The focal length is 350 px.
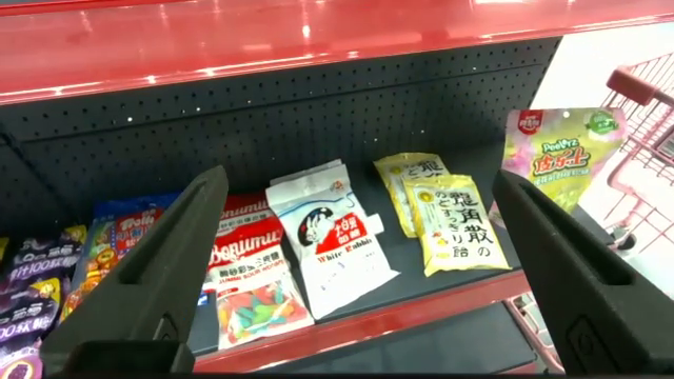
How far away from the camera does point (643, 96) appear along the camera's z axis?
50.4 cm

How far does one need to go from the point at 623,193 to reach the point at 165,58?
116.9cm

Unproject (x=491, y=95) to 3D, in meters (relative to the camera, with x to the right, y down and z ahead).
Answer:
(0.298, -0.196, 0.655)

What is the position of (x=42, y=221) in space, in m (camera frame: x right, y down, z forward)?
(-0.483, 0.039, 0.564)

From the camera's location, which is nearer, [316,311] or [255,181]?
[316,311]

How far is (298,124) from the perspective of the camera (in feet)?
1.92

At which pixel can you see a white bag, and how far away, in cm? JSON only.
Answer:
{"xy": [332, 247], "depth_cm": 50.9}

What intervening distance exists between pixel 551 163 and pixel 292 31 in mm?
477

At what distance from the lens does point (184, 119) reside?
523 millimetres

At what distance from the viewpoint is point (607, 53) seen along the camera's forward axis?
26.01 inches

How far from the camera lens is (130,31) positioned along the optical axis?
0.16m

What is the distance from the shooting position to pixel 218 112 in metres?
0.53

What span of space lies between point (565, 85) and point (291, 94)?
55.6 centimetres

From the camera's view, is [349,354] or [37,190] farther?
[349,354]

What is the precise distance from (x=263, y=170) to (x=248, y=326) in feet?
0.91

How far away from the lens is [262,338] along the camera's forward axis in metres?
0.46

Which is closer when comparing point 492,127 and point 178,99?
point 178,99

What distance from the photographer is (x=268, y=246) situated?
493 mm

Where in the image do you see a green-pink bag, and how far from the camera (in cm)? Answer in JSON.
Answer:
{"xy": [557, 147], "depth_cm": 49.3}
